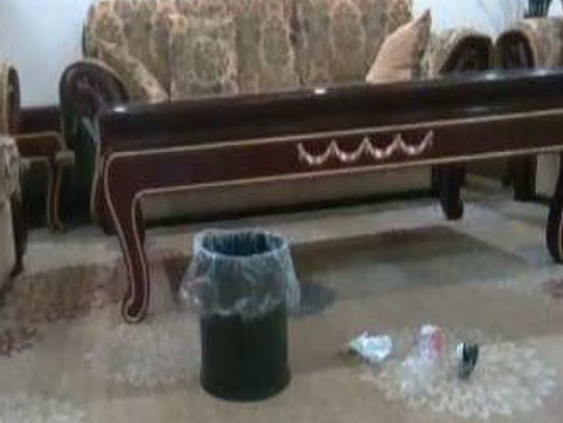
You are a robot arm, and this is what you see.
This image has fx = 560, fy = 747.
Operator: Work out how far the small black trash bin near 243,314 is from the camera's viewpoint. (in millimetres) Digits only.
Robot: 1208
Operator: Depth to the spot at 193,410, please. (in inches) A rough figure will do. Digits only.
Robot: 48
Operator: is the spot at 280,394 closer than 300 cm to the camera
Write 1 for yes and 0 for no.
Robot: 1
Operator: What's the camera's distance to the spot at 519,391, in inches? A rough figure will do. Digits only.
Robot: 51
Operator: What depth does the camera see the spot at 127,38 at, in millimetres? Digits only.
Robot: 3155
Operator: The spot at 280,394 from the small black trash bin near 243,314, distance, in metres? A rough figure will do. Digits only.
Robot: 0.18
